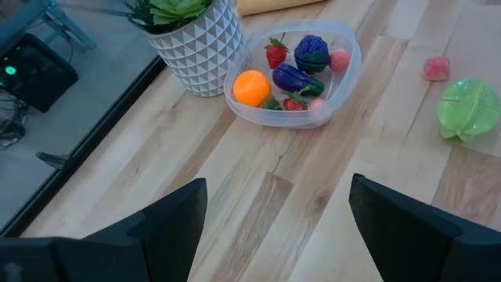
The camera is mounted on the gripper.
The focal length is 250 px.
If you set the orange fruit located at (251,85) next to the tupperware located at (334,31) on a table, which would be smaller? the orange fruit
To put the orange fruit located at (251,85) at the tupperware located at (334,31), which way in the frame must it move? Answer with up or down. up
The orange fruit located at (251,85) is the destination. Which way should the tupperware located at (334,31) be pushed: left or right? left
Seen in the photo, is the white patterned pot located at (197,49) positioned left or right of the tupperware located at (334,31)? left
